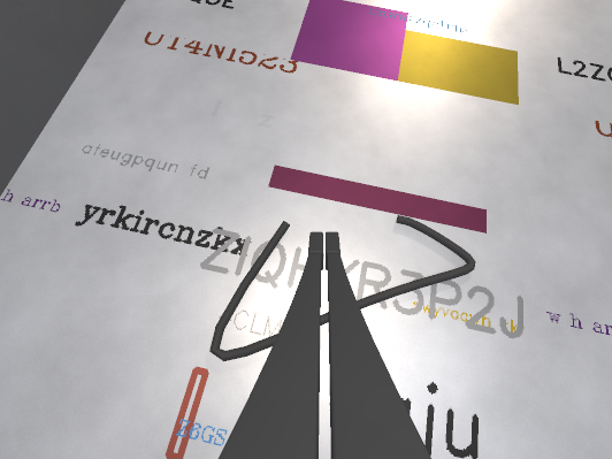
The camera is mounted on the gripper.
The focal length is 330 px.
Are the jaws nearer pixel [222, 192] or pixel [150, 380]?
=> It would be pixel [222, 192].
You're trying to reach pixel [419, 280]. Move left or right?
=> From what I can see, right.
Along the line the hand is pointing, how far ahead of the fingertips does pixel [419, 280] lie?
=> Roughly 1.9 inches ahead of the tips.
